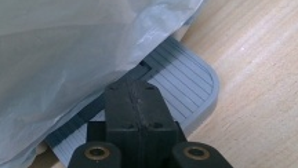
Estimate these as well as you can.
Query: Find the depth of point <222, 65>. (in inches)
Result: Roughly 5.3in
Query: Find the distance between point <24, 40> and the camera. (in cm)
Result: Roughly 7.2cm
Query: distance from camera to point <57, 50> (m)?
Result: Roughly 0.084m
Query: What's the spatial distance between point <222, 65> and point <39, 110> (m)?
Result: Roughly 0.080m
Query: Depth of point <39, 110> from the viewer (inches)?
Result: Roughly 3.8in
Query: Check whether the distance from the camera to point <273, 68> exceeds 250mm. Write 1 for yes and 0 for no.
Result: 0
